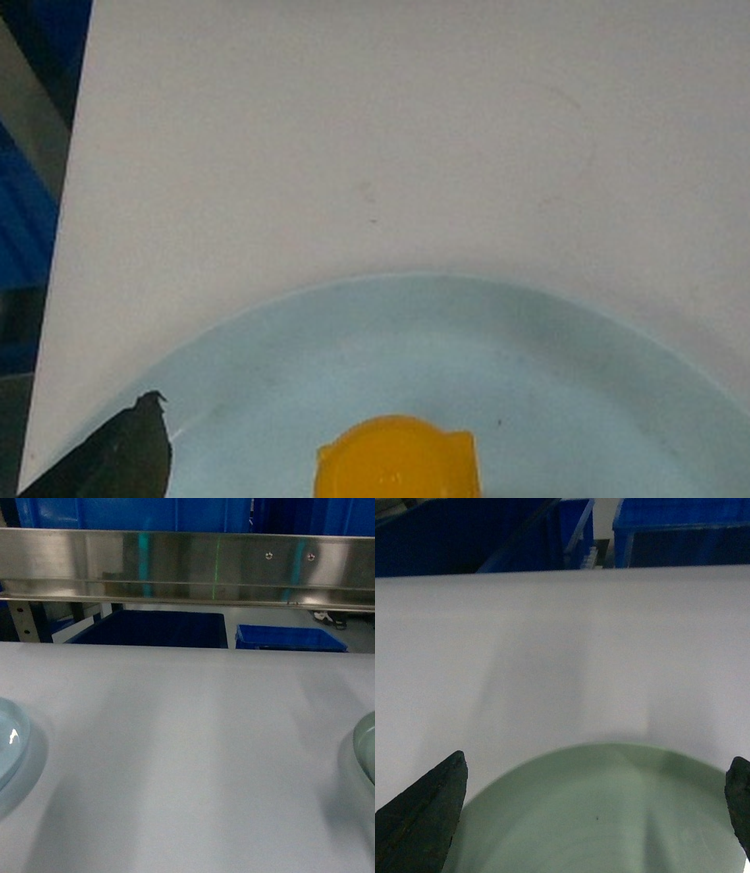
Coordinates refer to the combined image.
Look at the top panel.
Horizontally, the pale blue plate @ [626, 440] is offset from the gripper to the right.
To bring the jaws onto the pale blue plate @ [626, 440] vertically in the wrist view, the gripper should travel 7.0 centimetres down.
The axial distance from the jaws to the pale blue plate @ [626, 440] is 7.3 centimetres.
